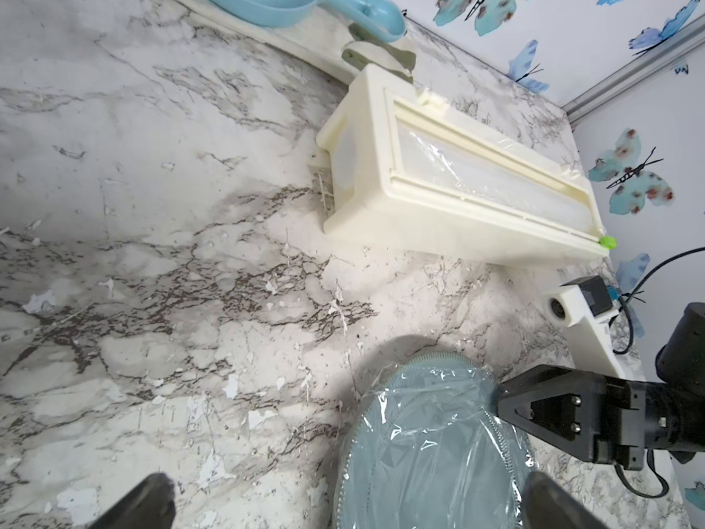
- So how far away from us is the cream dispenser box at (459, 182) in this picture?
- 10.8 inches
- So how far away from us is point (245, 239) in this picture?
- 9.4 inches
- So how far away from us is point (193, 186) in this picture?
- 9.0 inches
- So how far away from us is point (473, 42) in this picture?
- 21.9 inches
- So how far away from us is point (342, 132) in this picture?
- 10.5 inches
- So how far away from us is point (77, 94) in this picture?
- 8.0 inches
